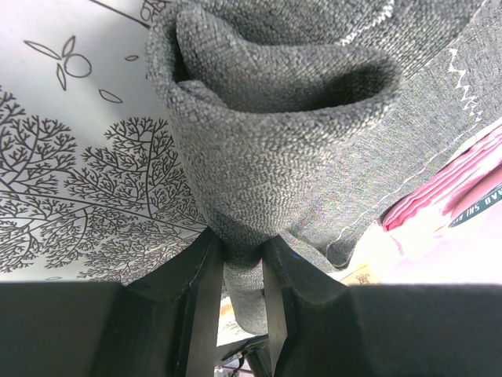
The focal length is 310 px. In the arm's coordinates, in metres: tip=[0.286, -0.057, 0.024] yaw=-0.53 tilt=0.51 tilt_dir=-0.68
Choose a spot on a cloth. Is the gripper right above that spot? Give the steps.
Cloth: pixel (269, 94)
Going straight down, the gripper lands at: (231, 211)
Error right in the image: about 0.003 m
Error up in the image: about 0.084 m
Image right, in the arm's axes = (cos(yaw), sin(yaw)) = (cos(-0.53), sin(-0.53)) = (0.863, -0.506)
Image up, in the arm's axes = (-sin(yaw), cos(yaw)) = (0.506, 0.863)
Move = error right * image right + error up * image up = 0.003 * (0.863, -0.506) + 0.084 * (0.506, 0.863) = (0.045, 0.071) m
Goal = tip + move = (0.286, -0.057) + (0.045, 0.071) = (0.331, 0.014) m
Length of the move = sqrt(0.045^2 + 0.071^2) = 0.084 m
Lined up (within 0.02 m)? 0.084 >= 0.02, so no
